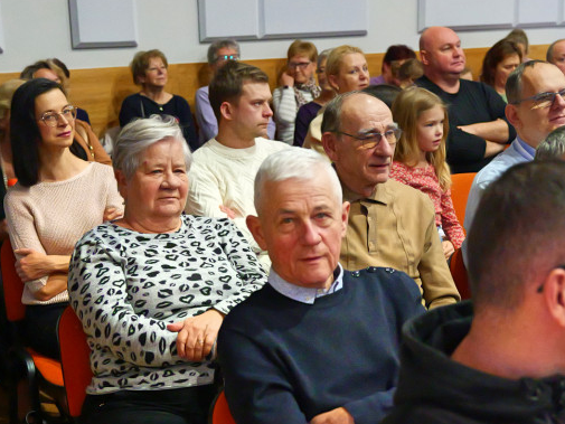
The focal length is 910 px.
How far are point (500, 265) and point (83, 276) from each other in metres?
1.51

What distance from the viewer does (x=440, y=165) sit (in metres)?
3.59

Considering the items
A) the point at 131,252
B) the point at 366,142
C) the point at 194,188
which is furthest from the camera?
the point at 194,188

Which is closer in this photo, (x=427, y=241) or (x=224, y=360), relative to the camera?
(x=224, y=360)

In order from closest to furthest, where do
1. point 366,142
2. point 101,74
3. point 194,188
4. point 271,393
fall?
point 271,393 < point 366,142 < point 194,188 < point 101,74

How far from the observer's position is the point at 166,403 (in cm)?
230

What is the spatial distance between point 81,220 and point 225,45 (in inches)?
124

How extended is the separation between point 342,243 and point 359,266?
0.29 feet

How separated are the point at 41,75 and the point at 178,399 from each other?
9.89 ft

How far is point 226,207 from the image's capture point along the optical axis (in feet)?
11.4

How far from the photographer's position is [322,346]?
1848 millimetres

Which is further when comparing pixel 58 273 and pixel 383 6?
pixel 383 6

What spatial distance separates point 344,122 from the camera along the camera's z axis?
297cm

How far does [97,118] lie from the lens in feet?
19.9

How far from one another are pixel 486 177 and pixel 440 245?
0.36 m

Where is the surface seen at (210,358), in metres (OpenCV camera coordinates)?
(-0.18, 0.37, 2.31)

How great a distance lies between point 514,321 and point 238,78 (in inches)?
105

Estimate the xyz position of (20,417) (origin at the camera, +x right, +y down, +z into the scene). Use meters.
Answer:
(-1.07, 0.84, 3.73)

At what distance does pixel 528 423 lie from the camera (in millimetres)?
1057

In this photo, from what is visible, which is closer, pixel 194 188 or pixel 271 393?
pixel 271 393

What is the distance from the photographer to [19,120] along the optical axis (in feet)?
10.9

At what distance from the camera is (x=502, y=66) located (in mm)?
5692

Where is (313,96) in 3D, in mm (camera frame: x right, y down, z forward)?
(212, -766, 6160)
